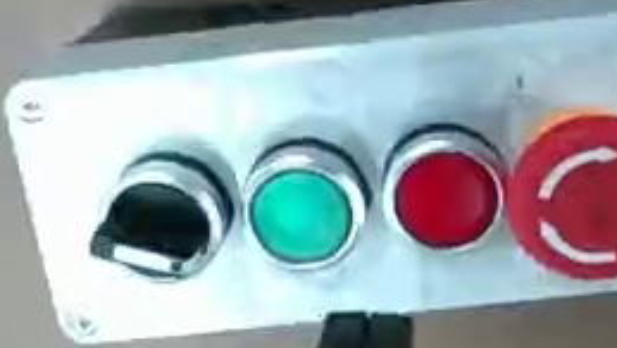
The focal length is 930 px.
If the control box at pixel (499, 139) had to go to where the small red button at pixel (446, 191) is, what would the move be in the camera's left/right, up/down and forward/back directions?
=> left by 1.3 centimetres; down by 1.1 centimetres; back by 0.7 centimetres
Is the small red button thinner than 1.4 centimetres across?
[A] No
[B] Yes
=> A
